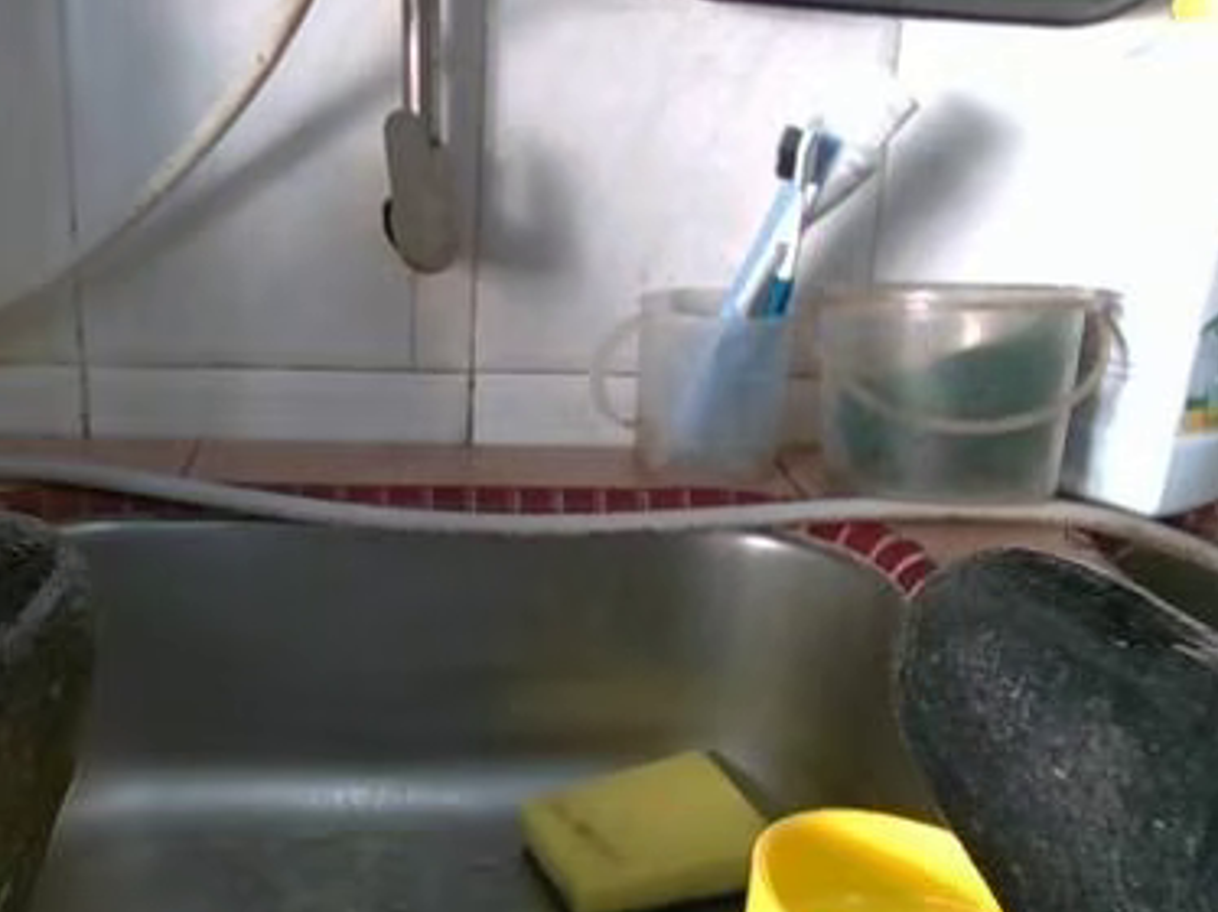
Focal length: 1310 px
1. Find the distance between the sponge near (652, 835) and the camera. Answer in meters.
The camera is 0.564 meters from the sponge near (652, 835).
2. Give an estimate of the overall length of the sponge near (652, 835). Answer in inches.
Roughly 3.9 inches at its longest.
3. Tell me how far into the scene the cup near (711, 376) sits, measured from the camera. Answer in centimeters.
The depth is 58.5 centimeters.
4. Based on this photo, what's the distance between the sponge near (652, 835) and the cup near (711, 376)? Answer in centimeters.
~20.3 centimeters
